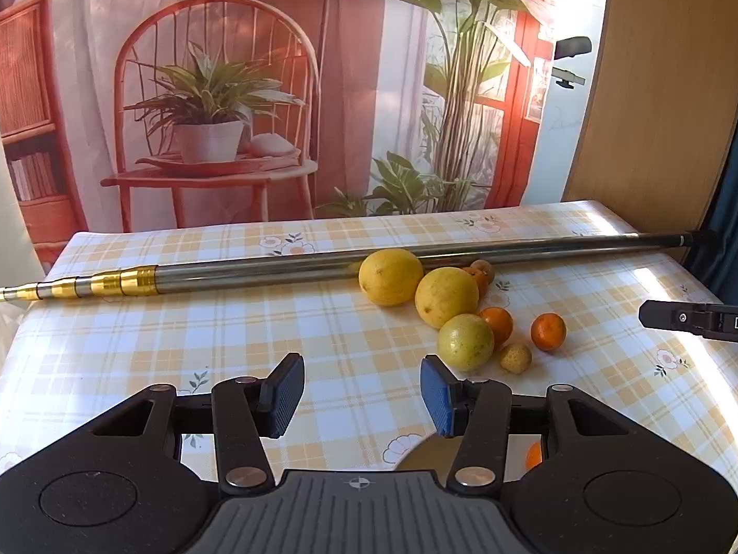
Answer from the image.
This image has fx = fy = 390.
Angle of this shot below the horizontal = 37 degrees
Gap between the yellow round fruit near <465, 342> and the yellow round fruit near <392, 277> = 5 centimeters
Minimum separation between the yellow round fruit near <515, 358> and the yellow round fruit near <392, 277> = 10 centimeters
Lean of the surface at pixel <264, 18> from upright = 2 degrees
